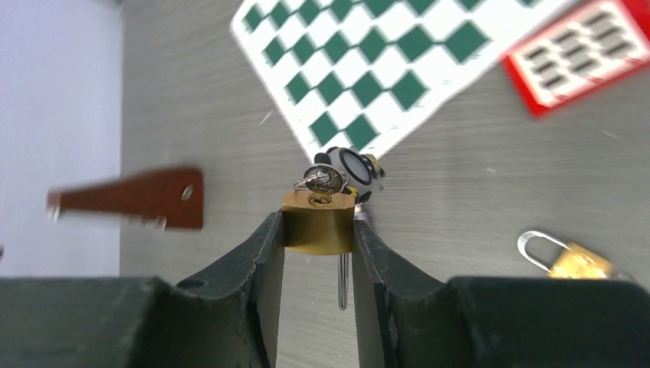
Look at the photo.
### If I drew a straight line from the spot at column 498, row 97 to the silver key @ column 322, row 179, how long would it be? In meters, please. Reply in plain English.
Straight line: 0.263 m.

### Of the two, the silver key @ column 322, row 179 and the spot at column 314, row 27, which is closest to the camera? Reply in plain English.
The silver key @ column 322, row 179 is nearer.

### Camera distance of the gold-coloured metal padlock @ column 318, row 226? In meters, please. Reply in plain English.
About 0.136 m.

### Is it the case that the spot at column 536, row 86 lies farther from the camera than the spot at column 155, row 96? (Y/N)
N

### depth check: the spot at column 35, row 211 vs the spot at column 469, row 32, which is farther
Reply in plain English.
That's the spot at column 35, row 211.

